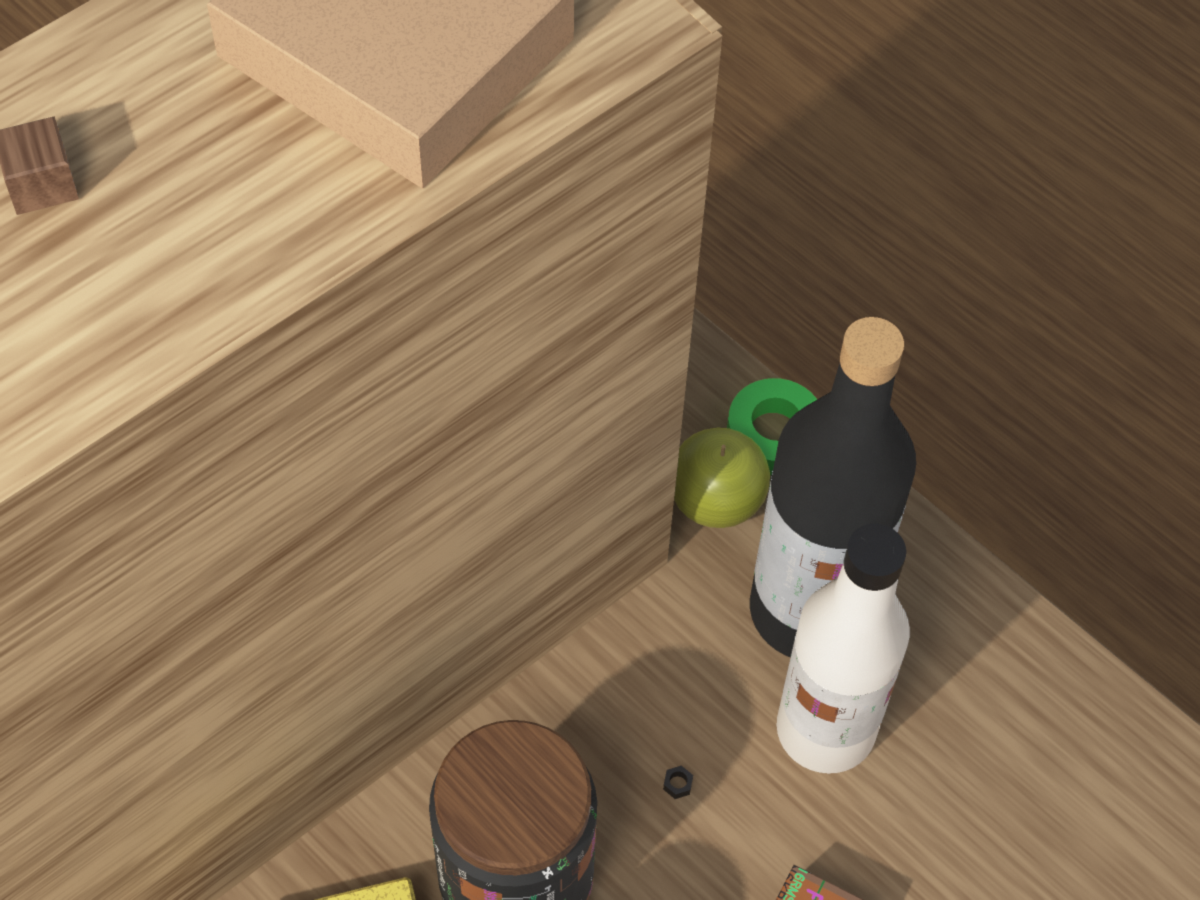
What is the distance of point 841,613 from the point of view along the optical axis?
1153mm

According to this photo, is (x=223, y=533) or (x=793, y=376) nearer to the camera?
(x=223, y=533)

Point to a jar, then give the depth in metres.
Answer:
(514, 816), 1.141 metres

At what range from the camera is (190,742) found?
1.076 m

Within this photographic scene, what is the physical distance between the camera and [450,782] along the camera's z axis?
1150 millimetres

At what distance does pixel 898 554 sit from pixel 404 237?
355 millimetres

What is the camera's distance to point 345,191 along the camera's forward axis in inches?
34.95

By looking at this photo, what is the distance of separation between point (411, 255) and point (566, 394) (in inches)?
8.34

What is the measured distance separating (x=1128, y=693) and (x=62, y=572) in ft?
2.313

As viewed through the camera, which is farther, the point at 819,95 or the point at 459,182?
the point at 819,95

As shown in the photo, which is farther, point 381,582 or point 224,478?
point 381,582

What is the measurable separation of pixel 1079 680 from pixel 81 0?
1758 millimetres

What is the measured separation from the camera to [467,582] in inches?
46.03

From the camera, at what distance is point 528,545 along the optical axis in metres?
1.190

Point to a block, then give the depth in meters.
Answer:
(36, 166), 0.859 meters

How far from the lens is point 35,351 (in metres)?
0.847

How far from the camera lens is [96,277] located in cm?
86.4

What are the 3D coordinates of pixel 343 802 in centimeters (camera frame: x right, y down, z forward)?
(-15.0, 20.6, 127.8)

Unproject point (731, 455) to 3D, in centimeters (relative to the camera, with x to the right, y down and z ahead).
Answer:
(8.0, 0.3, 133.7)
